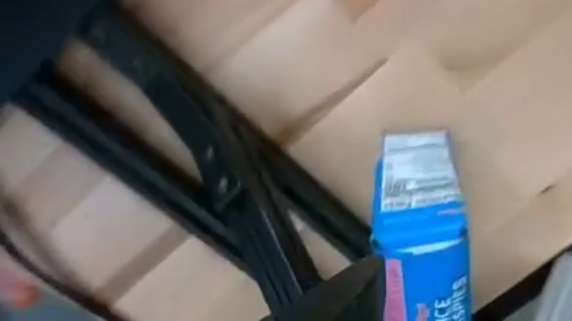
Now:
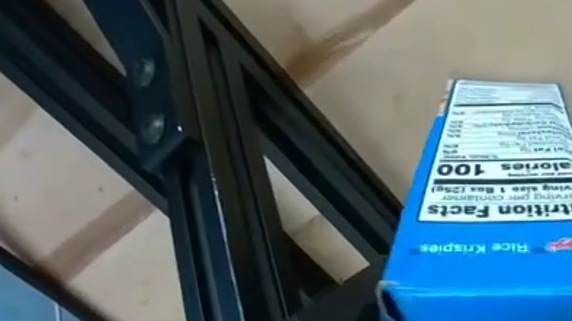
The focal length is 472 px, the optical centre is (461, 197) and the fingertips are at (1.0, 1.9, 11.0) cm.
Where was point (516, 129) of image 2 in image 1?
[419, 162]
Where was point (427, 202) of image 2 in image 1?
[383, 203]
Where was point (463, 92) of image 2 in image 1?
[390, 142]
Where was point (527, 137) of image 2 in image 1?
[425, 166]
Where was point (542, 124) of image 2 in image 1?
[433, 157]
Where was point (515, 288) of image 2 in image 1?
[426, 233]
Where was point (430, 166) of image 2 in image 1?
[381, 188]
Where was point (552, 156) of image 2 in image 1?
[438, 174]
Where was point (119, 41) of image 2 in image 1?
[190, 137]
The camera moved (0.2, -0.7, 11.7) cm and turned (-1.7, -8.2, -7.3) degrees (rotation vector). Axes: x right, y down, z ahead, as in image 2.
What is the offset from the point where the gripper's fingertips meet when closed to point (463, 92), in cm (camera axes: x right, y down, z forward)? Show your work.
Match in image 1: (390, 142)
Lens distortion: small
With the camera's turn undone = (390, 142) rotated by (1.7, 8.2, 7.3) degrees = (466, 124)
Shift in y = 124 - 92 = 32 px
Pixels from centre = 124 - 197 = -73 px
Depth = (focal length · move down - pixels from centre · move ahead) / shift = (472 · (-0.7) - (-73) · 11.7) / 32 = (-330.4 - (-854.1)) / 32 = 523.7 / 32 = 16.4 cm
Right of the camera = (x - centre x) · depth / focal length = (463 - 461) · 16.4 / 472 = 0.1 cm
Down from the camera = (y - centre y) · depth / focal length = (92 - 197) · 16.4 / 472 = -3.6 cm
Offset = (right, down, depth) - fingertips = (0.1, -3.6, 16.4) - (1.0, 1.9, 11.0) = (-0.9, -5.5, 5.4) cm
Between the fingers? no
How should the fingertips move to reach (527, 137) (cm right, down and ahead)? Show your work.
Match in image 1: (425, 166)
Lens distortion: small
With the camera's turn undone = (425, 166) rotated by (1.7, 8.2, 7.3) degrees = (498, 152)
Shift in x = 498 - 527 = -29 px
Pixels from centre = 498 - 461 = 37 px
Depth = (focal length · move right - pixels from centre · move ahead) / shift = (472 · 0.2 - 37 · 11.7) / (-29) = (94.4 - 432.9) / (-29) = -338.5 / (-29) = 11.7 cm
Right of the camera = (x - centre x) · depth / focal length = (527 - 461) · 11.7 / 472 = 1.6 cm
Down from the camera = (y - centre y) · depth / focal length = (137 - 197) · 11.7 / 472 = -1.5 cm
Offset = (right, down, depth) - fingertips = (1.6, -1.5, 11.7) - (1.0, 1.9, 11.0) = (0.6, -3.4, 0.7) cm
Between the fingers? no
